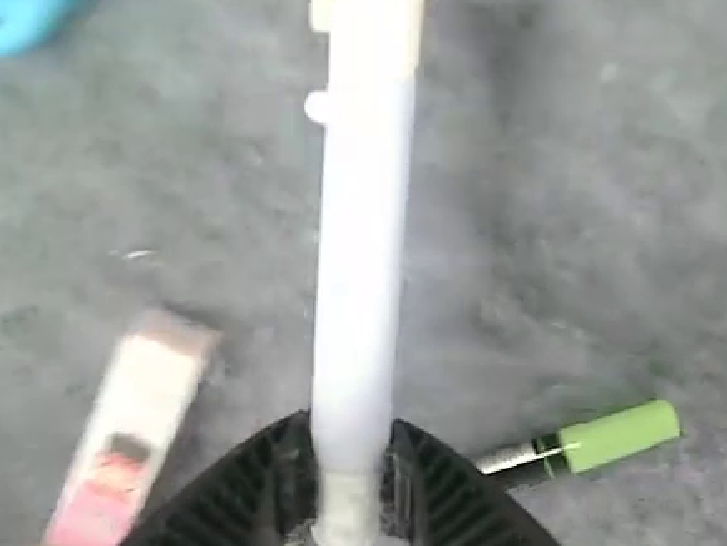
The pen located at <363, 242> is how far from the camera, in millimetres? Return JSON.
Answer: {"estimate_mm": 114}
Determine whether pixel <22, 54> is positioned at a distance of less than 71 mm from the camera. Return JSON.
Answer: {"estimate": false}
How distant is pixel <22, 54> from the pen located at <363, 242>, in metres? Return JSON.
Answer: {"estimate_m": 0.08}
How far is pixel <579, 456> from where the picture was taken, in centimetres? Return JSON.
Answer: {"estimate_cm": 17}
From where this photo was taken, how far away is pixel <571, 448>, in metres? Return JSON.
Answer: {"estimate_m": 0.17}
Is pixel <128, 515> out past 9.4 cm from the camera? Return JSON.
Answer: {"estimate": true}
